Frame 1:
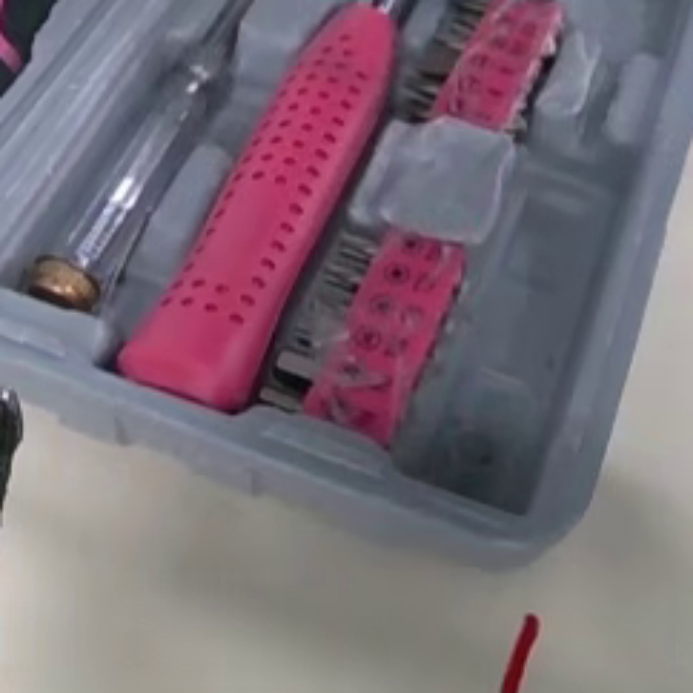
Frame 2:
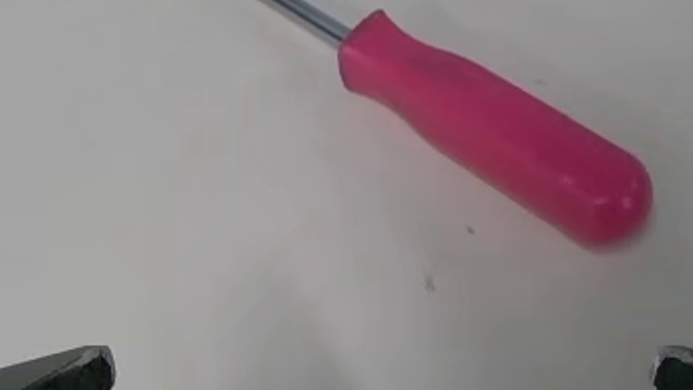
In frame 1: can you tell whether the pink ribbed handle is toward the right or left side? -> left
